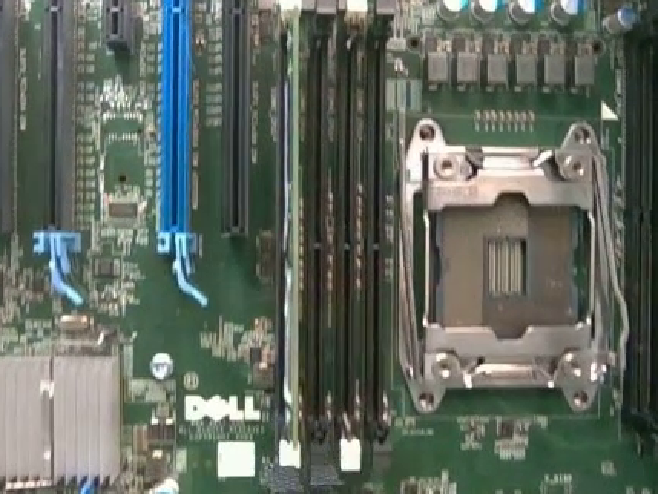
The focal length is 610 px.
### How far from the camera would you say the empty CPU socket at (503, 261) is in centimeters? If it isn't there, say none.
about 22.0 cm

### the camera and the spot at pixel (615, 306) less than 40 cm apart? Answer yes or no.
yes

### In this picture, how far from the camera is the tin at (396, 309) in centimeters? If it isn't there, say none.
none

